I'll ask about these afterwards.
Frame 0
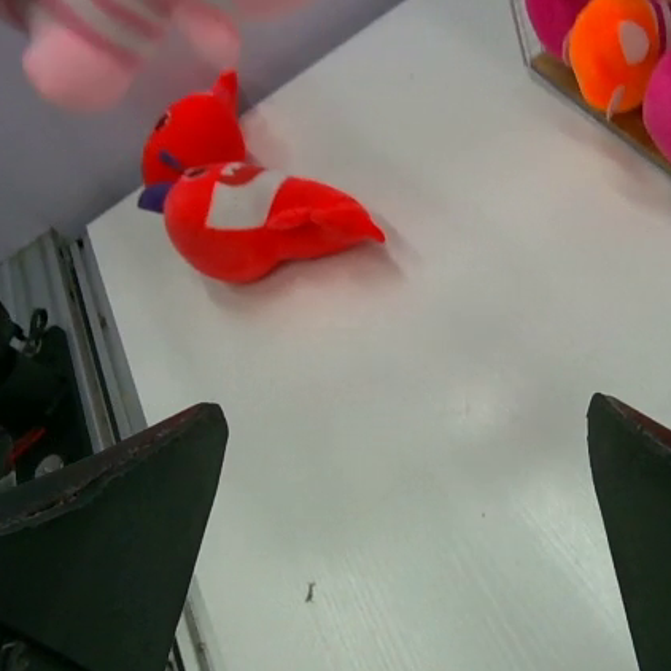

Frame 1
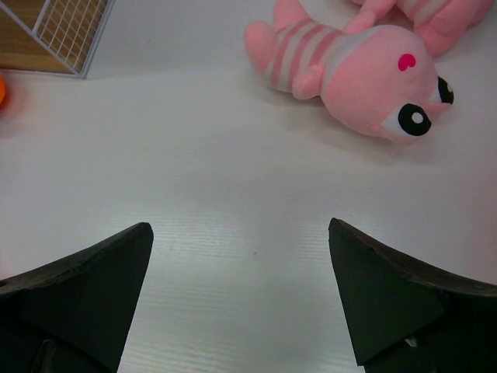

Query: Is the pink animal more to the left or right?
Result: Right.
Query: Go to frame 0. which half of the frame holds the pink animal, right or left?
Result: Left.
